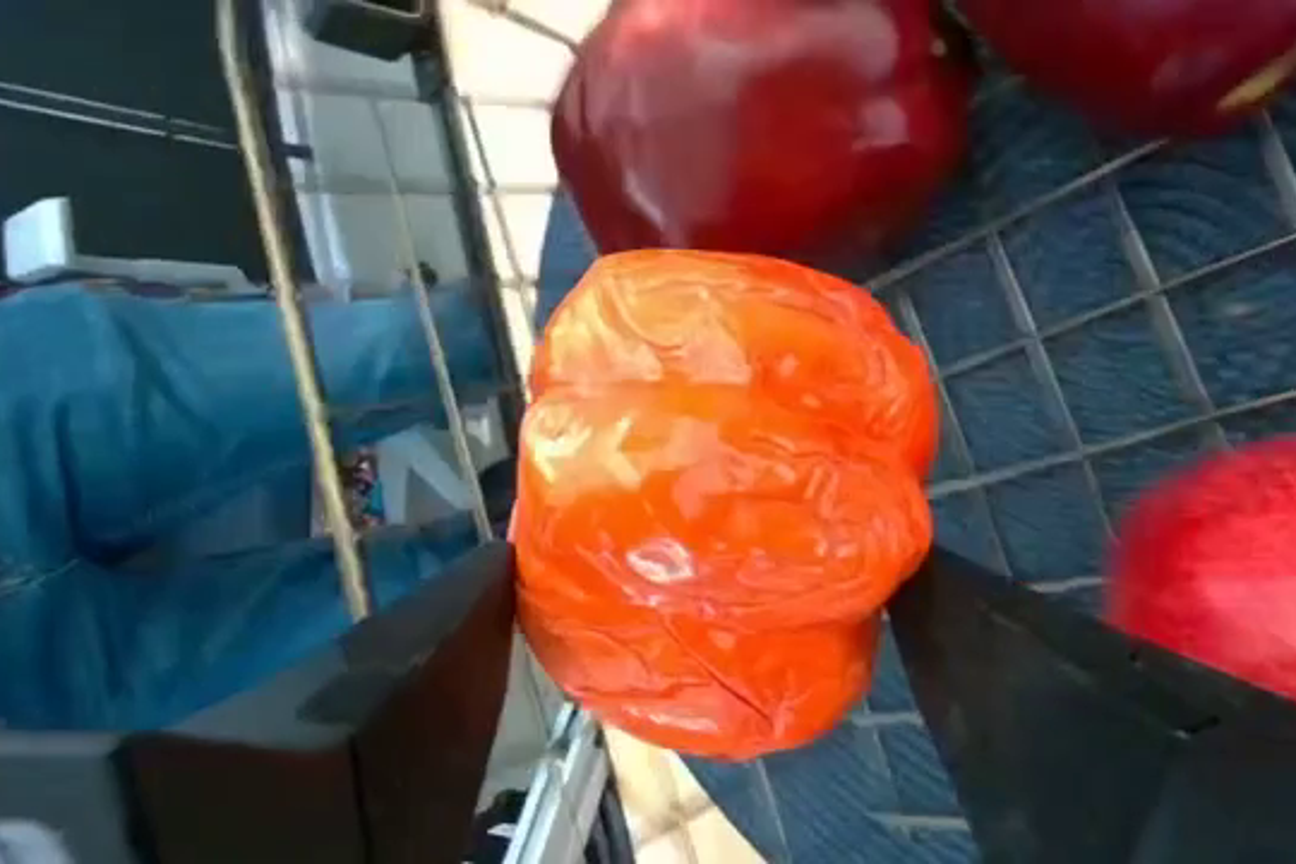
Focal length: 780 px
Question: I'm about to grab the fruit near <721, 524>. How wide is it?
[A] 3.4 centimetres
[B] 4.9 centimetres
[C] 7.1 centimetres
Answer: [B]

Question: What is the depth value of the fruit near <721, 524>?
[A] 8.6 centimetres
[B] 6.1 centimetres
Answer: [A]

